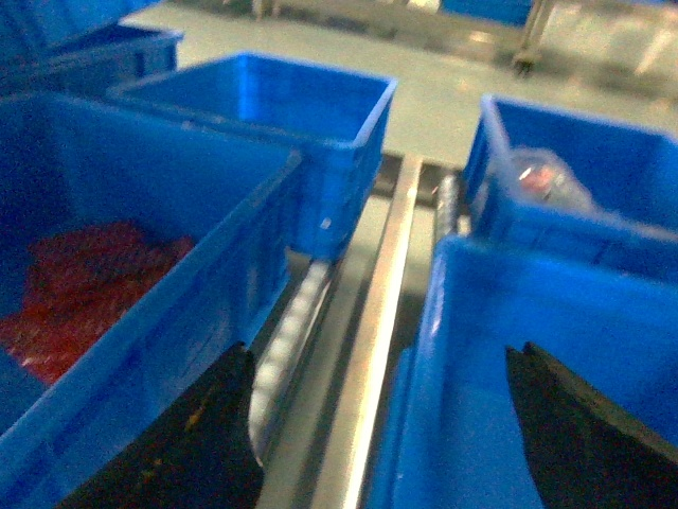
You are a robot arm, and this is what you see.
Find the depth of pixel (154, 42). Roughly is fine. 79 centimeters
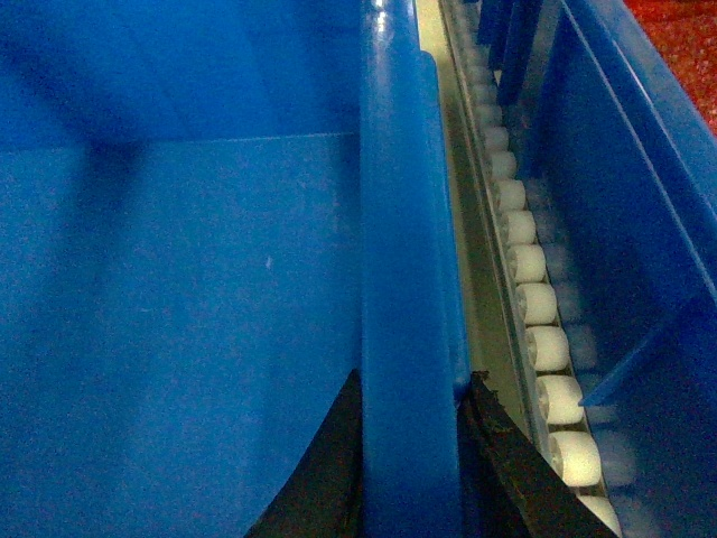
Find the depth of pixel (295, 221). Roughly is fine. 28 centimeters
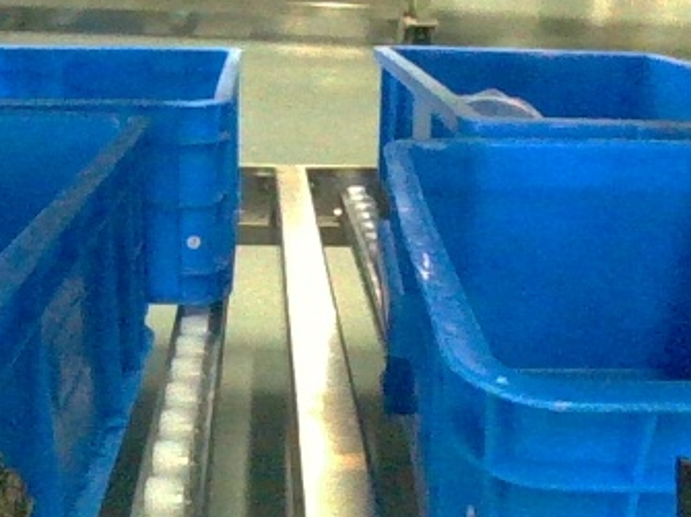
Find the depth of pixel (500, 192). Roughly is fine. 53 centimeters
